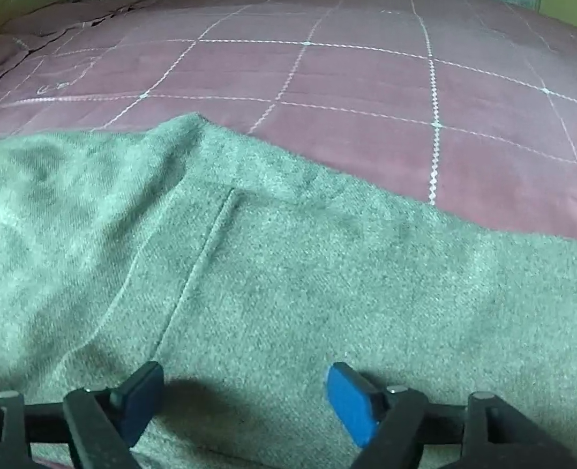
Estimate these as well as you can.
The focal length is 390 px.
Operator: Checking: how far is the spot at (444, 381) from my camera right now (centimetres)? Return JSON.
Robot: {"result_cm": 15.6}
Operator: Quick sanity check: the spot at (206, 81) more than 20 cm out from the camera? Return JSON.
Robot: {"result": true}
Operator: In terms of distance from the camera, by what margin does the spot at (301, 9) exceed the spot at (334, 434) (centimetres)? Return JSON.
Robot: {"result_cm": 50.0}
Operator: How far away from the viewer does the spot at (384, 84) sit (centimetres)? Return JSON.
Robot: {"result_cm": 39.6}
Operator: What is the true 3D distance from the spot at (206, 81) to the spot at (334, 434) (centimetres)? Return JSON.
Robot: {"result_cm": 39.1}
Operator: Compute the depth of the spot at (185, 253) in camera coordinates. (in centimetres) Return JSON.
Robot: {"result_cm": 20.9}
